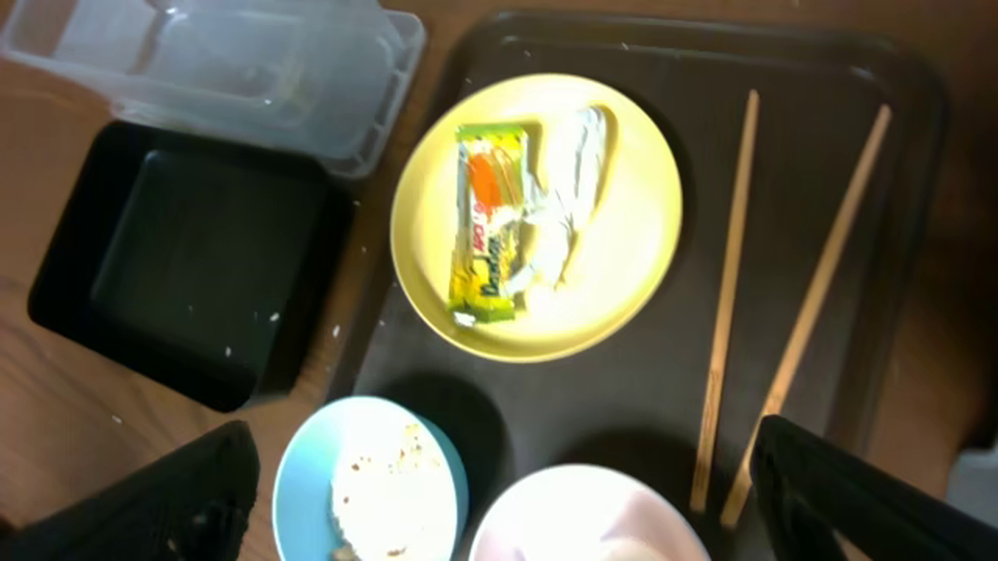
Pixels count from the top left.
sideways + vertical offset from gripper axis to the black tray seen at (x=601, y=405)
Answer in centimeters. 6.1 centimeters to the right, 11.8 centimeters down
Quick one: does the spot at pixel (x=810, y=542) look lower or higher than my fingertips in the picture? Lower
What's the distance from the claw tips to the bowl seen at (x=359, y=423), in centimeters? Approximately 24.2 centimeters
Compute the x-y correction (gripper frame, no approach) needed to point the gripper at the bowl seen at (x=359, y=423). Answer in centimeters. 8.5 centimeters to the left, 14.2 centimeters down
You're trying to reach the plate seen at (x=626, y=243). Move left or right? Right
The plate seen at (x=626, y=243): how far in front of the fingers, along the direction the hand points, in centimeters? Approximately 21.4 centimeters
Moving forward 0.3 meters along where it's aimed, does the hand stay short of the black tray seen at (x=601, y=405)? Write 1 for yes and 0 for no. 0
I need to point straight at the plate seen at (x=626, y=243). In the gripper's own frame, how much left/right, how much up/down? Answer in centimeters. 7.7 centimeters to the right, 3.6 centimeters down
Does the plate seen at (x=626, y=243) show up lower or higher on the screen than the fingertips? Higher
